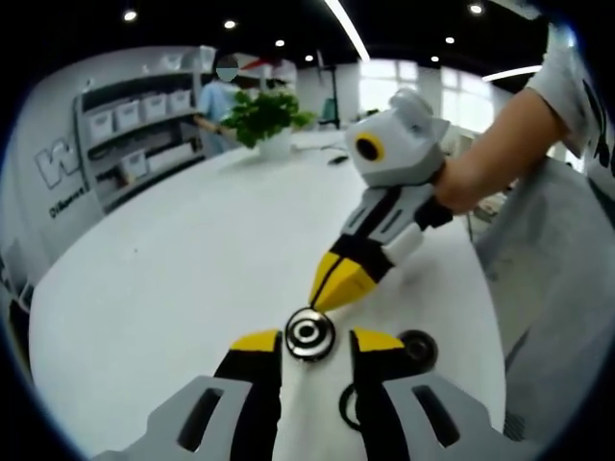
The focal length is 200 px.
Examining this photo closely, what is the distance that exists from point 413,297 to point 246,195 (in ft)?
1.346

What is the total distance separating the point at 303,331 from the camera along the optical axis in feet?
0.496

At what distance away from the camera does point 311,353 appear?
0.449ft

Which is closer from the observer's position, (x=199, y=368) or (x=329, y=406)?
(x=329, y=406)

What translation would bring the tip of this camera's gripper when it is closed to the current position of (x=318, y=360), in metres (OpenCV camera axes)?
(0.001, 0.042, 0.029)

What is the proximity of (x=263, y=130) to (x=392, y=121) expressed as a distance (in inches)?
26.11

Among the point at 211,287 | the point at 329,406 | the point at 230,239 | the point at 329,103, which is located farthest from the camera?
the point at 329,103

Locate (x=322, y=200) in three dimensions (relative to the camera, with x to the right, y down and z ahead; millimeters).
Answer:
(18, -72, 401)

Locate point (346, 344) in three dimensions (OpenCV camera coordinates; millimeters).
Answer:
(28, 92, 156)

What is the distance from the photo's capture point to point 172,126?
1913 mm

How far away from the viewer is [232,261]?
0.855ft

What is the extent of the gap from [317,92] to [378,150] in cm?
490.6

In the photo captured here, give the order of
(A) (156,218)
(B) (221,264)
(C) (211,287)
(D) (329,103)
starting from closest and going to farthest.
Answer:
(C) (211,287)
(B) (221,264)
(A) (156,218)
(D) (329,103)

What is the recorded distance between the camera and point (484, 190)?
5.96 inches

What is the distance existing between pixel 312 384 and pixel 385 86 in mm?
5026

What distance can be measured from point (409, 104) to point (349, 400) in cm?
23.1

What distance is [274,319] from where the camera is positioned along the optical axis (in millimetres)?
184

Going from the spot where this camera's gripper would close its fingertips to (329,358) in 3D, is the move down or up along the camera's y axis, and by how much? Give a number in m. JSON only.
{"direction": "down", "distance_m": 0.042}

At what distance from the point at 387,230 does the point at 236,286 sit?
176 mm

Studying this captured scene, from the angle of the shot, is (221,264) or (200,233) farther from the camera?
(200,233)

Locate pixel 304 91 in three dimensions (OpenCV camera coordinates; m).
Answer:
(-0.215, -3.379, 3.908)

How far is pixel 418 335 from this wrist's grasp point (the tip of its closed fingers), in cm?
8.4

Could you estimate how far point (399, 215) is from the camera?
0.141m

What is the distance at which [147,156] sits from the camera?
1.743 metres

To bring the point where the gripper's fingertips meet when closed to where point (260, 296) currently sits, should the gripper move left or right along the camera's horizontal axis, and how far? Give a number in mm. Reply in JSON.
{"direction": "left", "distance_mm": 60}

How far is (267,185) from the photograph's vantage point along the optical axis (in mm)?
503

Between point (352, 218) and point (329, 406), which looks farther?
point (352, 218)
